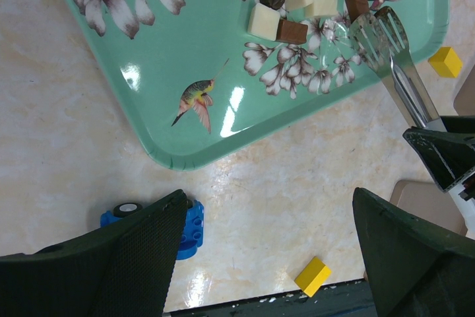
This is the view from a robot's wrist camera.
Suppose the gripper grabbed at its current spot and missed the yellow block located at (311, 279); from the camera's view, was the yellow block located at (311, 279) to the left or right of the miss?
Right
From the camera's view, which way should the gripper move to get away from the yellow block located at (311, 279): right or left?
Left
